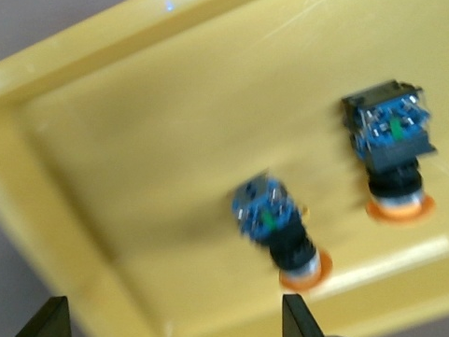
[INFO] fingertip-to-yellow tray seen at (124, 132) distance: 107 millimetres
